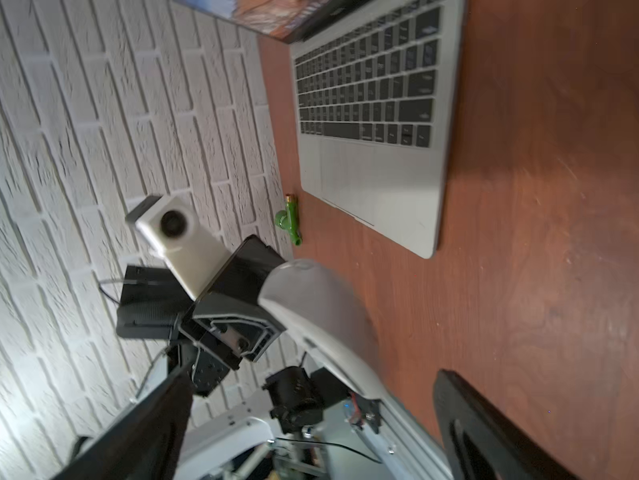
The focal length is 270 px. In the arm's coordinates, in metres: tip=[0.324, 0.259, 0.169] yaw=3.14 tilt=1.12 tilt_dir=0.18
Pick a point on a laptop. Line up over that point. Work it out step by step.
Laptop: at (376, 54)
Going straight down, the gripper lands at: (576, 253)
Error right in the picture ≈ -0.195 m
Error up in the picture ≈ 0.078 m
Picture right, in the arm's axes = (cos(yaw), sin(yaw)) = (cos(3.14), sin(3.14)) = (-1.000, 0.002)
Picture up, in the arm's axes = (-sin(yaw), cos(yaw)) = (-0.002, -1.000)
Move = error right × picture right + error up × picture up = -0.195 × (-1.000, 0.002) + 0.078 × (-0.002, -1.000) = (0.195, -0.078) m
Target = tip + move = (0.324, 0.259) + (0.195, -0.078) = (0.519, 0.181) m
Length of the move = √(0.195² + (-0.078)²) = 0.210 m
Lined up to begin with (within 0.02 m)? 0.210 ≥ 0.02, so no
